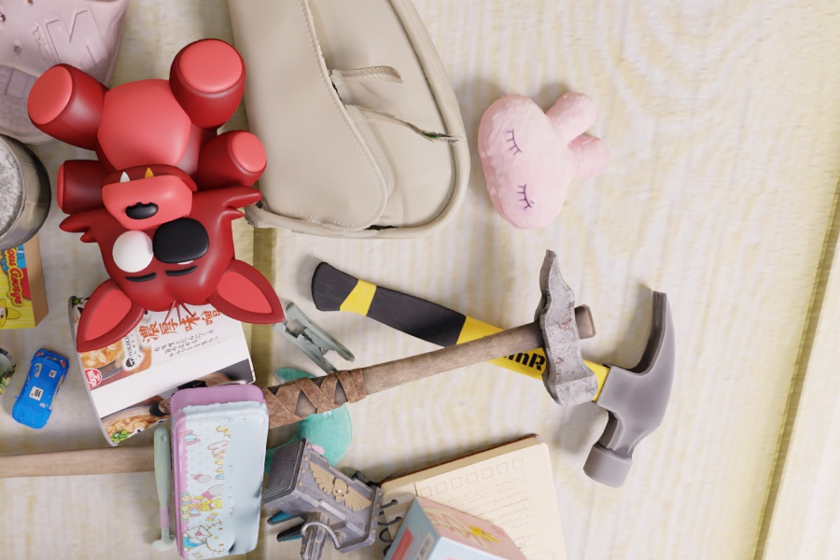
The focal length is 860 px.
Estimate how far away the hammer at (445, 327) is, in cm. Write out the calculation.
Edge pixels: (315, 270), (630, 467)
True size across the line of sight ≈ 31.6 cm
Apparent size = √((630 − 315)² + (467 − 270)²) = 372 px
Distance from the camera = focal length × true size / apparent size = 860 × 31.6 / 372 = 73.1 cm
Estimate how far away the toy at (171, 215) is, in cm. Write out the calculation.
Edge pixels: (198, 39), (247, 322)
True size across the line of sight ≈ 20.4 cm
Apparent size = √((247 − 198)² + (322 − 39)²) = 287 px
Distance from the camera = focal length × true size / apparent size = 860 × 20.4 / 287 = 61.1 cm
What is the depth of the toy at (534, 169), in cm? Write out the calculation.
Edge pixels: (524, 96), (524, 229)
True size across the line of sight ≈ 10.5 cm
Apparent size = 229 − 96 = 133 px
Distance from the camera = focal length × true size / apparent size = 860 × 10.5 / 133 = 67.9 cm
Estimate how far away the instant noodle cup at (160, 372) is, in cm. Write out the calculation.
Edge pixels: (89, 398), (242, 327)
True size across the line of sight ≈ 13.6 cm
Apparent size = √((242 − 89)² + (398 − 327)²) = 169 px
Distance from the camera = focal length × true size / apparent size = 860 × 13.6 / 169 = 69.2 cm
